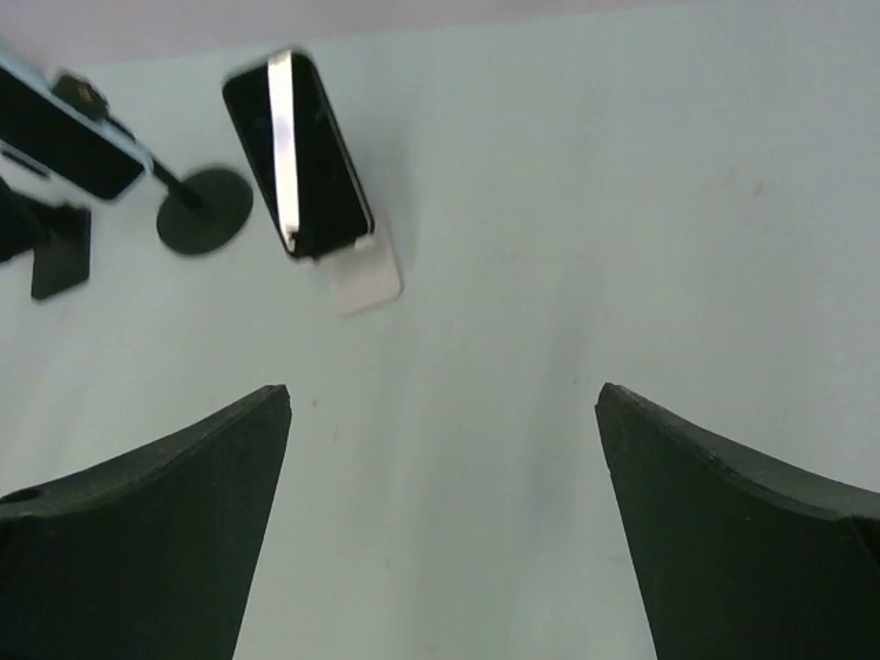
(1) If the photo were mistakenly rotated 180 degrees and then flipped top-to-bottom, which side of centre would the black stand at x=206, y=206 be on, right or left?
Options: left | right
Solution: right
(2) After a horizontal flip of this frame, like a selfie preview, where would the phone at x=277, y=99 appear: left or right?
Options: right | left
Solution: right
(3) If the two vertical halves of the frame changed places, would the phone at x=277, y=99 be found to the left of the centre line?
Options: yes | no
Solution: no
